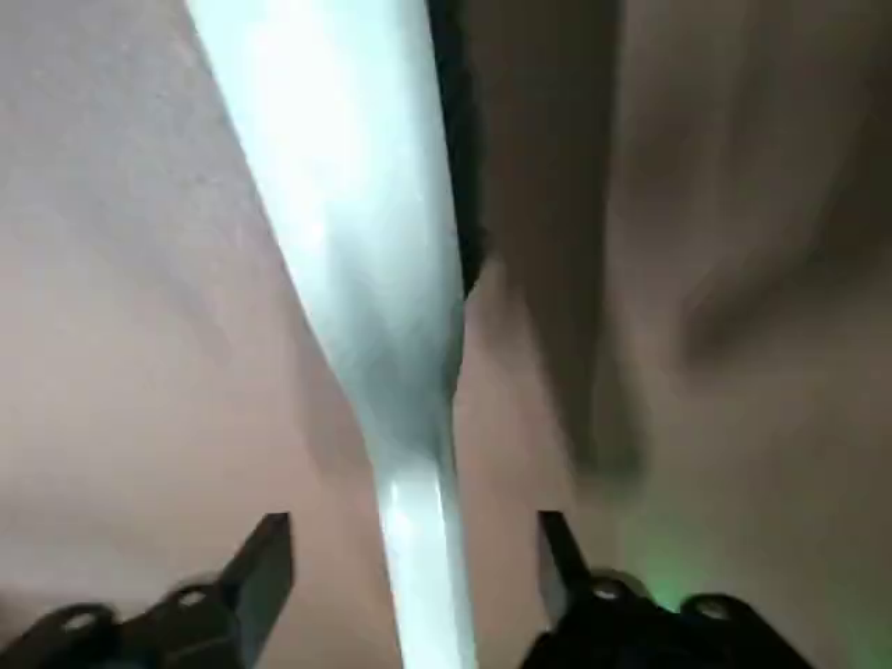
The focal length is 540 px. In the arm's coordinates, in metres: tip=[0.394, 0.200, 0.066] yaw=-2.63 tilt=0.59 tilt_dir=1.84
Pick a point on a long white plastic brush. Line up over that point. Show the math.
Long white plastic brush: pixel (329, 87)
Spot straight below the gripper: (418, 525)
Error right in the picture ≈ -0.010 m
Error up in the picture ≈ 0.117 m
Picture right, in the arm's axes = (cos(yaw), sin(yaw)) = (cos(-2.63), sin(-2.63)) = (-0.872, -0.490)
Picture up, in the arm's axes = (-sin(yaw), cos(yaw)) = (0.490, -0.872)
Move = error right × picture right + error up × picture up = -0.010 × (-0.872, -0.490) + 0.117 × (0.490, -0.872) = (0.066, -0.097) m
Target = tip + move = (0.394, 0.200) + (0.066, -0.097) = (0.460, 0.103) m
Distance to move = √(0.066² + (-0.097)²) = 0.117 m
Lined up before moving (within 0.02 m)? 0.117 ≥ 0.02, so no
